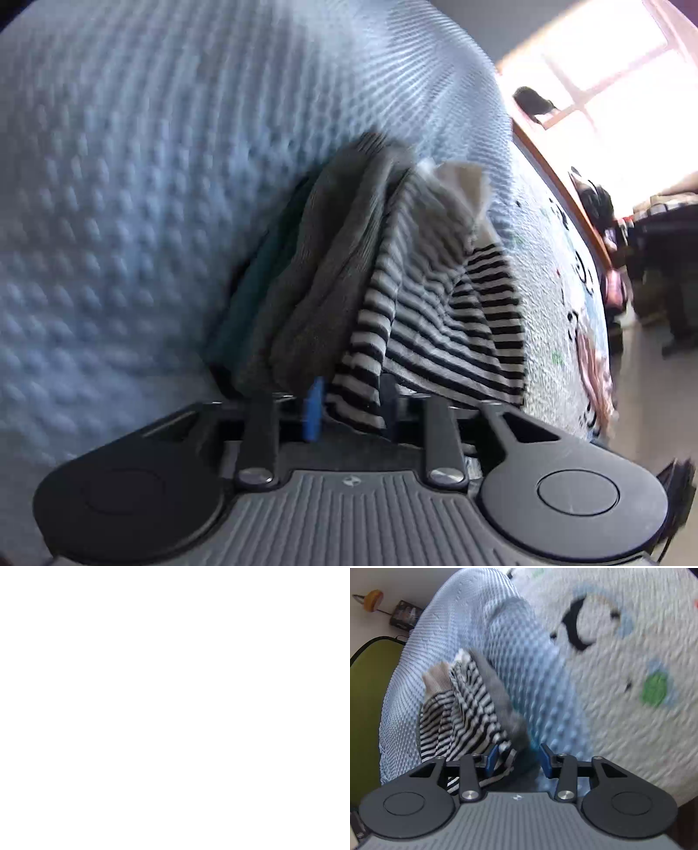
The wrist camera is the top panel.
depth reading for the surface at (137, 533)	4cm.
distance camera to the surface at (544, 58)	162cm.
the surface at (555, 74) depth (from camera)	168cm.
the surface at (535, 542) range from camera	4cm.
